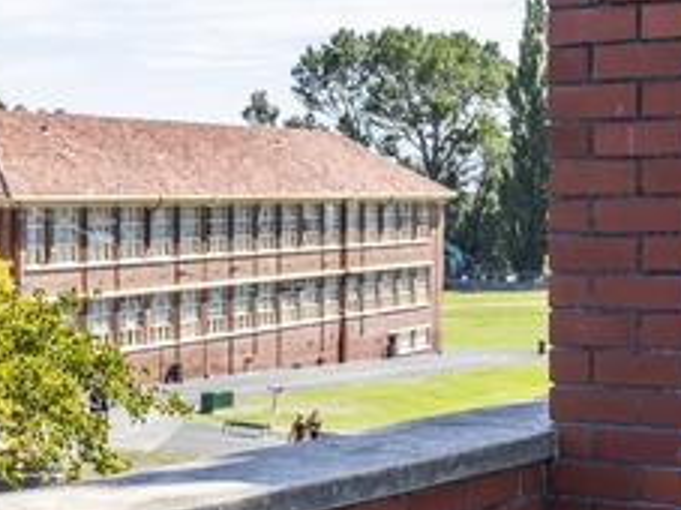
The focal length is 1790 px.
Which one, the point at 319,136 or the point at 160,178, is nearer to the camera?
the point at 160,178

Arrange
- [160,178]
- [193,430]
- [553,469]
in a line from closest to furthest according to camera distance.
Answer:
[553,469] → [193,430] → [160,178]

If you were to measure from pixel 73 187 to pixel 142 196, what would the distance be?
322 centimetres

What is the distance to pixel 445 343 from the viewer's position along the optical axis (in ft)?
244

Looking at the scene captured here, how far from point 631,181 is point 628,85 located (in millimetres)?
242

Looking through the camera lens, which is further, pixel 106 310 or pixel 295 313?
pixel 295 313

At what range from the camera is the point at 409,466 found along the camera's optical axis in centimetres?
406

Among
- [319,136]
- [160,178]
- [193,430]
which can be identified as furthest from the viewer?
[319,136]

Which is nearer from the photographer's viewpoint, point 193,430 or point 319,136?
point 193,430

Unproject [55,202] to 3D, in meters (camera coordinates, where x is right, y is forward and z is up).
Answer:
(-7.81, 48.91, 1.44)

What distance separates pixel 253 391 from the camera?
54465mm

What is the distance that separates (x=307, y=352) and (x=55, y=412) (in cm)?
4774

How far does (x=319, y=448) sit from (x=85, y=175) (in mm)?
47401

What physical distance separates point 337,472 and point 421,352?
65.7 m

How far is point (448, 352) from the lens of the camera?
70.8 m

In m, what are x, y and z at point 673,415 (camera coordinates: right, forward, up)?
(0.83, 4.49, -0.40)

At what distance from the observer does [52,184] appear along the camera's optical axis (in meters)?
49.4

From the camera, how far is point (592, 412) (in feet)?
15.2

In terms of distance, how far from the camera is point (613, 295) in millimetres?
4580

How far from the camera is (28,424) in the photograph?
48.2 ft

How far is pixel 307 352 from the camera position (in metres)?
62.4

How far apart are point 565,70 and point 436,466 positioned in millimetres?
1138

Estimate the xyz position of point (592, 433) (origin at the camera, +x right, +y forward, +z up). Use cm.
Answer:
(65, 462, -46)
